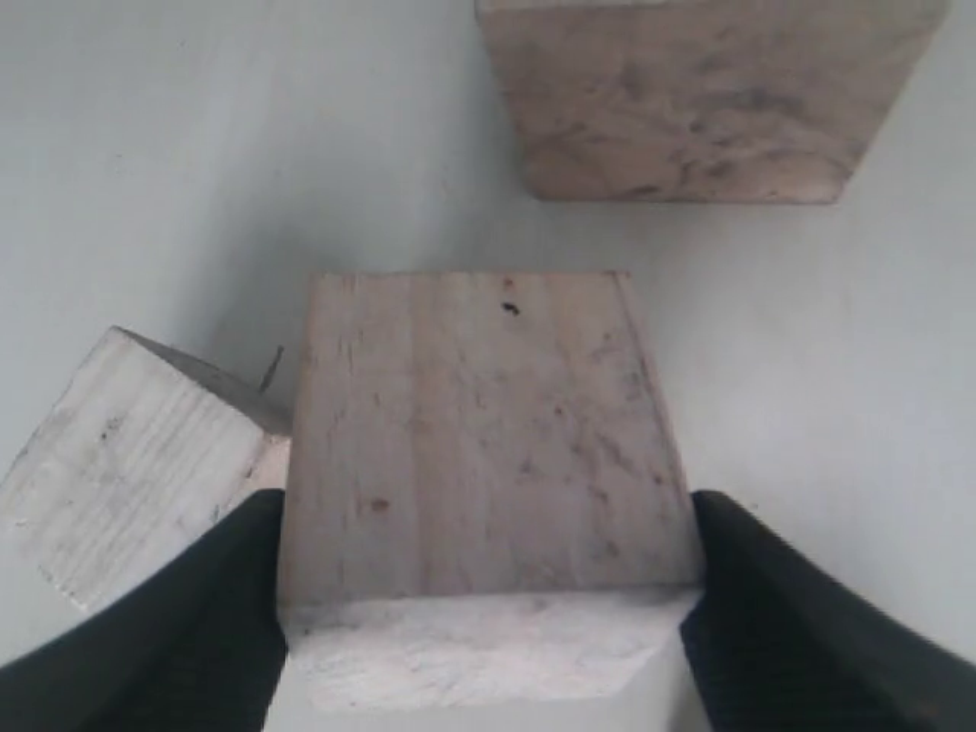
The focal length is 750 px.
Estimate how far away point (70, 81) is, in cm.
26.0
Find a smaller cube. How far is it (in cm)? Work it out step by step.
Location: (130, 464)
Edges: (61, 595), (207, 388)
Size in the image = sqrt((207 - 61)**2 + (595 - 388)**2) = 253 px
Real size ~ 5.1 cm
Depth = focal length * real size / size in the image = 750 * 5.1 / 253 = 15.1 cm
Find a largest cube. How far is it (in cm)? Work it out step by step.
Location: (702, 92)
Edges: (505, 102), (895, 102)
Size in the image = 895 - 505 = 390 px
Real size ~ 7.7 cm
Depth = focal length * real size / size in the image = 750 * 7.7 / 390 = 14.8 cm
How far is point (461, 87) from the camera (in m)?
0.224
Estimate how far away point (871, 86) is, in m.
0.144
